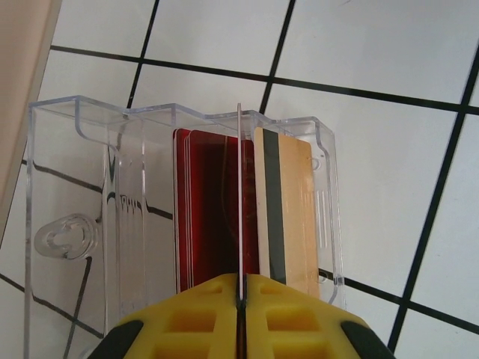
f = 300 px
Prompt: In the image from the wrist camera, what shift lines the gripper up on the standing red card at <213, 209> (m)? Tell me briefly.
Response: Adjust 0.011 m left and 0.012 m up.

Prompt: How far forward must the end effector still travel before its fingertips draw even with the standing red card at <213, 209> (m)? Tell me briefly.
Response: Around 0.028 m forward.

